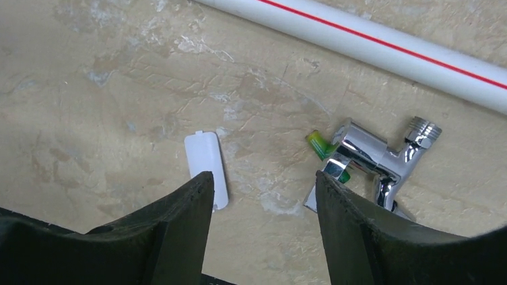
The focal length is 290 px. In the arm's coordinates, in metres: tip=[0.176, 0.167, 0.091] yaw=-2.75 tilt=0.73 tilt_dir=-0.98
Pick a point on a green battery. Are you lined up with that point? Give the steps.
Green battery: pixel (320, 145)
Spot straight below the gripper: (282, 152)
Gap right in the picture: about 0.028 m
Gap up in the picture: about 0.007 m
Picture right, in the arm's axes = (cos(yaw), sin(yaw)) = (cos(-2.75), sin(-2.75)) = (-0.924, -0.382)
Picture up, in the arm's axes = (-sin(yaw), cos(yaw)) = (0.382, -0.924)
Move = gap right * picture right + gap up * picture up = 0.028 * (-0.924, -0.382) + 0.007 * (0.382, -0.924) = (-0.023, -0.017) m
Goal = tip + move = (0.176, 0.167) + (-0.023, -0.017) = (0.153, 0.150) m
Length of the move = sqrt((-0.023)^2 + (-0.017)^2) = 0.029 m
Lined up (within 0.02 m)? 0.029 >= 0.02, so no
